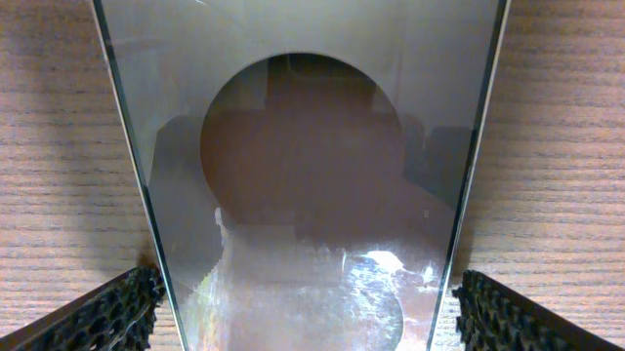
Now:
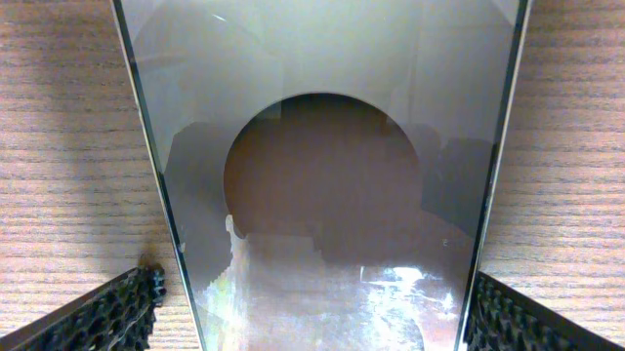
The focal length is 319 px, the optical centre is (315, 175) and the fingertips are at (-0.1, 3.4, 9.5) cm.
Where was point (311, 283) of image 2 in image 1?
[293, 261]
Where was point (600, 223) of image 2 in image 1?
[575, 199]
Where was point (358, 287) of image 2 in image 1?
[339, 260]
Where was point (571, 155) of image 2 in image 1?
[551, 129]
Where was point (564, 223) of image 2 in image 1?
[542, 198]
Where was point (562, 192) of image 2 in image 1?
[541, 167]
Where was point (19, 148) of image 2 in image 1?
out of view
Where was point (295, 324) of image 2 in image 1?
[274, 299]
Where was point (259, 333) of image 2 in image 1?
[239, 310]
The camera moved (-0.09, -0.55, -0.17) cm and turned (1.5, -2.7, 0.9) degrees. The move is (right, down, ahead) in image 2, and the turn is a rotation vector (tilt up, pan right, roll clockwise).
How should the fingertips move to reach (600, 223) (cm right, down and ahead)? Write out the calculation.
Match in image 1: (575, 199)
Lens distortion: small
Corrected for the turn = (575, 199) rotated by (-1.5, 2.7, -0.9) degrees = (602, 204)
Shift in y = 204 − 223 = -19 px
Pixels from centre = 204 − 175 = 29 px
Depth = (focal length × move down − pixels from centre × move ahead) / shift = (319 × (-0.55) − 29 × (-0.17)) / (-19) = (-175.45 − (-4.93)) / (-19) = -170.52 / (-19) = 9.0 cm
Right of the camera = (x − centre x) × depth / focal length = (600 − 315) × 9.0 / 319 = 8.0 cm
Down from the camera = (y − centre y) × depth / focal length = (223 − 175) × 9.0 / 319 = 1.4 cm
Offset = (right, down, depth) − fingertips = (8.0, 1.4, 9.0) − (-0.1, 3.4, 9.5) = (8.1, -2.0, -0.5) cm
Between the fingers? no
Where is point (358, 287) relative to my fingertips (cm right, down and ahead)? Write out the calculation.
Match in image 1: (339, 260)
Lens distortion: small
Corrected for the turn = (339, 260) rotated by (-1.5, 2.7, -0.9) degrees = (356, 269)
Shift in y = 269 − 287 = -18 px
Pixels from centre = 269 − 175 = 94 px
Depth = (focal length × move down − pixels from centre × move ahead) / shift = (319 × (-0.55) − 94 × (-0.17)) / (-18) = (-175.45 − (-15.98)) / (-18) = -159.47 / (-18) = 8.9 cm
Right of the camera = (x − centre x) × depth / focal length = (358 − 315) × 8.9 / 319 = 1.2 cm
Down from the camera = (y − centre y) × depth / focal length = (287 − 175) × 8.9 / 319 = 3.1 cm
Offset = (right, down, depth) − fingertips = (1.2, 3.1, 8.9) − (-0.1, 3.4, 9.5) = (1.3, -0.3, -0.6) cm
Between the fingers? yes
